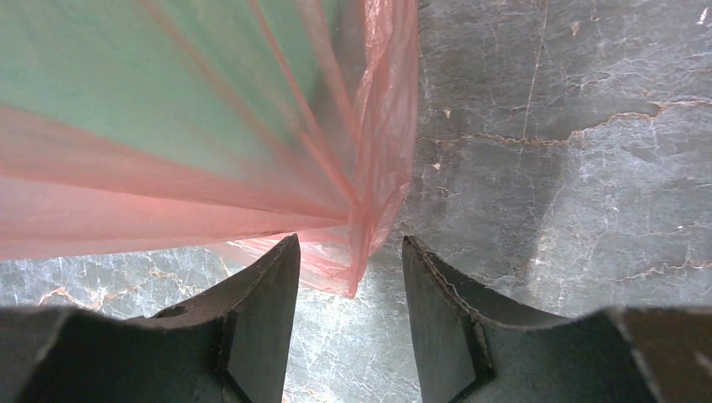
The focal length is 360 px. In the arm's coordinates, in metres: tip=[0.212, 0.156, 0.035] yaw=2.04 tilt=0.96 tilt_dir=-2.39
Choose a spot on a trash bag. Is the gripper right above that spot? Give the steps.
Trash bag: at (208, 117)
Where the gripper would land: (369, 239)
Offset right in the picture ~ -0.092 m
Offset up in the picture ~ 0.066 m
Picture right, in the arm's axes = (cos(yaw), sin(yaw)) = (cos(2.04), sin(2.04)) = (-0.452, 0.892)
Picture up, in the arm's axes = (-sin(yaw), cos(yaw)) = (-0.892, -0.452)
Move = offset right * picture right + offset up * picture up = -0.092 * (-0.452, 0.892) + 0.066 * (-0.892, -0.452) = (-0.017, -0.112) m
Target = tip + move = (0.212, 0.156) + (-0.017, -0.112) = (0.195, 0.044) m
Length of the move = sqrt((-0.017)**2 + (-0.112)**2) = 0.113 m
Lined up (within 0.02 m)? 0.113 >= 0.02, so no
